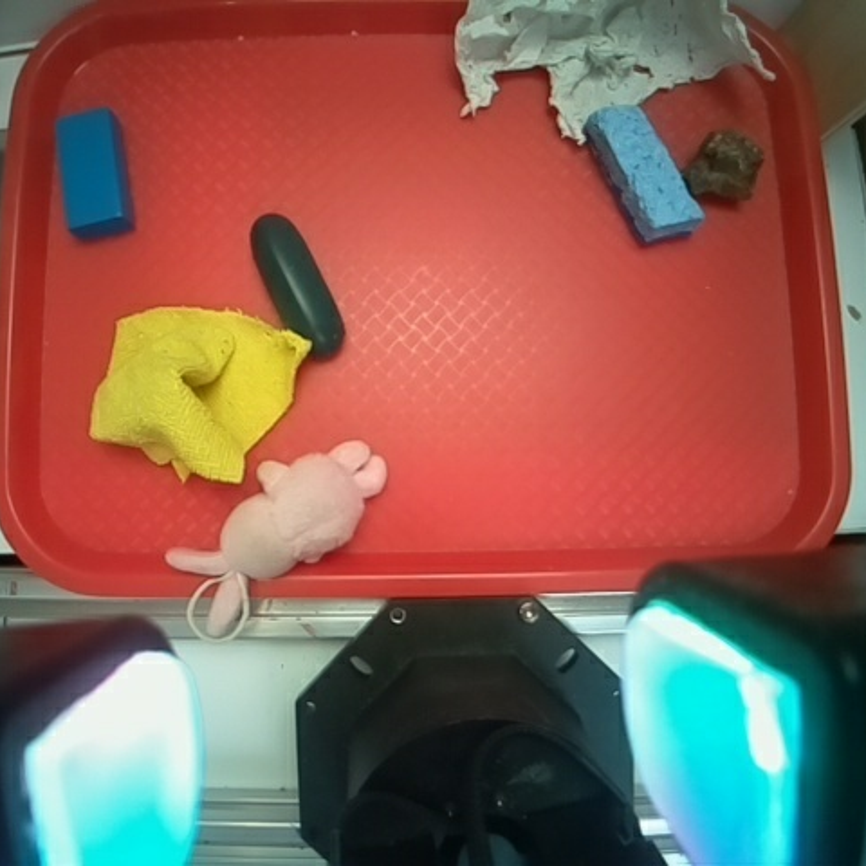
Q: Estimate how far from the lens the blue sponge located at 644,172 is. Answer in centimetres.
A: About 28.7 cm
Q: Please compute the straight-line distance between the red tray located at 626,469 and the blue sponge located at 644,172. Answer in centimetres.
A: About 14.7 cm
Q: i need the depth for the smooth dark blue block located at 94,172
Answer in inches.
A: About 11.3 in
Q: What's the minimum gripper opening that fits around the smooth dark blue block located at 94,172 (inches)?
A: About 1.3 in
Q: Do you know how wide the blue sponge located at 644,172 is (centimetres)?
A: About 3.2 cm
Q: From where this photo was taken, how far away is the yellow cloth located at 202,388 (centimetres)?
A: About 28.0 cm
